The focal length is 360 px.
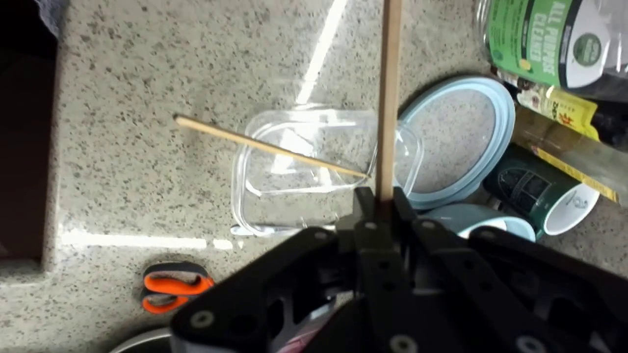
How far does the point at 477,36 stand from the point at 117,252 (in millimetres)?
446

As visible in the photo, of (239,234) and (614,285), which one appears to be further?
(239,234)

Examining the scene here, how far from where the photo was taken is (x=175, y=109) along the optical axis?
1.049ft

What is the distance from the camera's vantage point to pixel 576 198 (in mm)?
455

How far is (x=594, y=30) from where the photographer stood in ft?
0.91

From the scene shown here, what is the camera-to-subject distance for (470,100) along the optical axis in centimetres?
43.4

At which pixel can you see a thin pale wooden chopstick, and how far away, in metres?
(390, 98), 0.141 metres

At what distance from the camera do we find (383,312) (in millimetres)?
79

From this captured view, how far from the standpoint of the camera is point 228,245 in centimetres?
42.6

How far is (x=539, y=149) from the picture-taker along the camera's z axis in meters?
0.46

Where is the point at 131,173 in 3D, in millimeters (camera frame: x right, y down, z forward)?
(-173, -4, 336)

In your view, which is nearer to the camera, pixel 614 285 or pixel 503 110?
pixel 614 285

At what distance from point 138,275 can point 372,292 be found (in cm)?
38.8

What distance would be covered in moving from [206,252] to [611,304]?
1.278ft

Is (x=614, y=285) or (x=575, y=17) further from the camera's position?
(x=575, y=17)

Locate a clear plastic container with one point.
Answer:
(239,196)

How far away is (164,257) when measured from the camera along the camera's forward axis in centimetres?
40.2

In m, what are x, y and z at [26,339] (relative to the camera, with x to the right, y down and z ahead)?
(-0.316, 0.177, 0.392)

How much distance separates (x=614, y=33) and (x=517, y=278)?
0.882 ft
